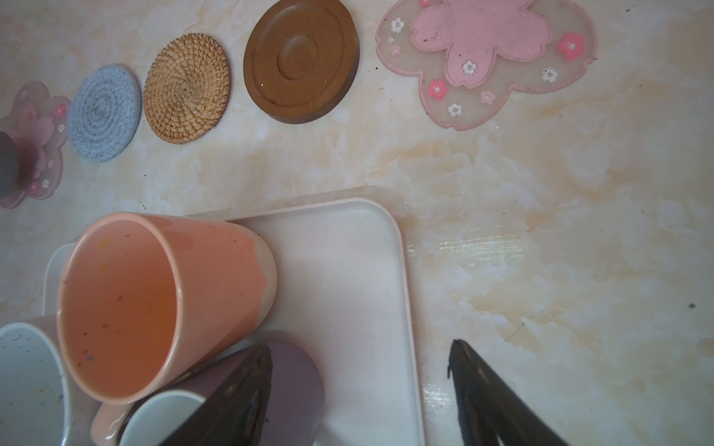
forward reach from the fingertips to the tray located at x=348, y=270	0.095m
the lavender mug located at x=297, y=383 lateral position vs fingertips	left: 0.040m
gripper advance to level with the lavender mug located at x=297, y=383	0.038m
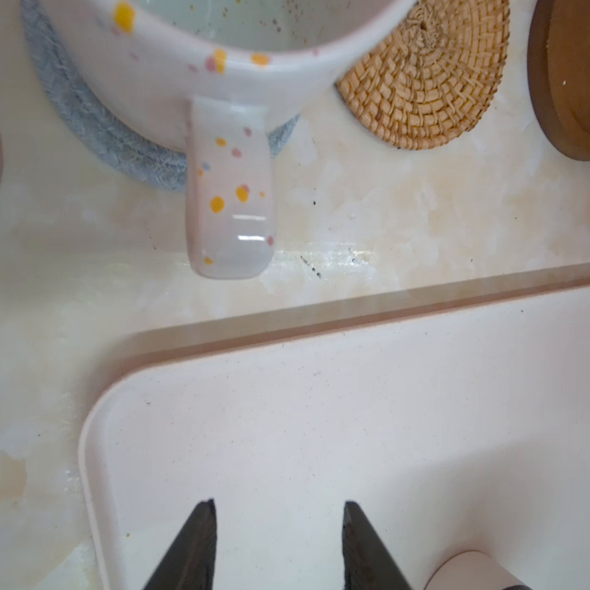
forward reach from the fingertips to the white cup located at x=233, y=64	0.011m
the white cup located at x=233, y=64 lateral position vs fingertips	left: 0.008m
